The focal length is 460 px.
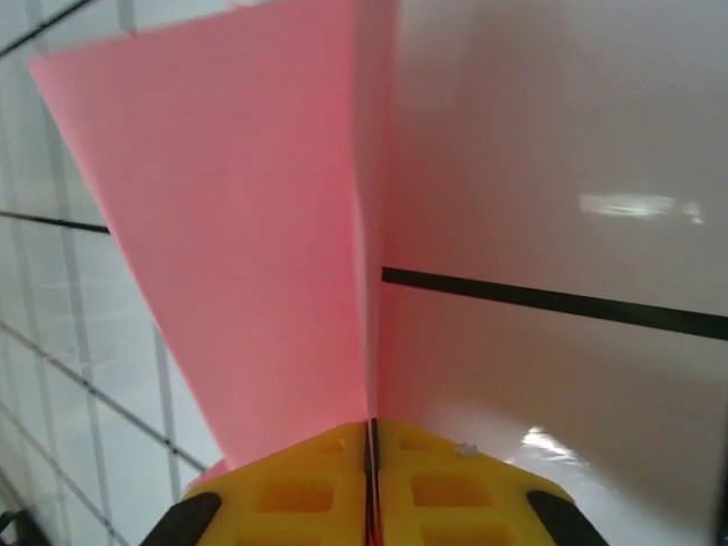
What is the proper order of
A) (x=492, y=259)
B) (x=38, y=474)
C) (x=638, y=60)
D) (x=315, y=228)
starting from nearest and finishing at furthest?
(x=638, y=60), (x=492, y=259), (x=315, y=228), (x=38, y=474)

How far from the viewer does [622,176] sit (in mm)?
79

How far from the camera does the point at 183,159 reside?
0.117 metres

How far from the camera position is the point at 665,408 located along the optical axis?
0.263 feet

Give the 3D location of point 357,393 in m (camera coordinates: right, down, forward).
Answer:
(-0.002, 0.035, 0.131)

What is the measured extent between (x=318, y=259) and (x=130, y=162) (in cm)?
5.6

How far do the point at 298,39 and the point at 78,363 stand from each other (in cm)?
26.6

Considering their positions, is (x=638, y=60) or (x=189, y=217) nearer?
(x=638, y=60)

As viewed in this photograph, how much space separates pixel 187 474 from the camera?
0.208 metres

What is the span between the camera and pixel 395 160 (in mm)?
108

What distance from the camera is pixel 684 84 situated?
7.2cm

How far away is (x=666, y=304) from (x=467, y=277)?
38 millimetres

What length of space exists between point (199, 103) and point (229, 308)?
0.181ft

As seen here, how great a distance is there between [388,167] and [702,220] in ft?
0.208

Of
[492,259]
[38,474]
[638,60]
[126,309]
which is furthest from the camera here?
[38,474]

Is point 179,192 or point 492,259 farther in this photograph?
point 179,192

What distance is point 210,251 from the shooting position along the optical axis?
4.93 inches

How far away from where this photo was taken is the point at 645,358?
0.081 meters

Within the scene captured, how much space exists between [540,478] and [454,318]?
0.045m

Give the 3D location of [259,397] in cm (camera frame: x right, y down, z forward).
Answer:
(-3.2, 3.8, 13.9)

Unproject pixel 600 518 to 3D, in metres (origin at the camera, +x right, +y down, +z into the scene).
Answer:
(0.048, 0.050, 0.091)

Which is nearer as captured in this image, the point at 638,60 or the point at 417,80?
the point at 638,60

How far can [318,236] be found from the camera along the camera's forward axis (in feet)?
0.392
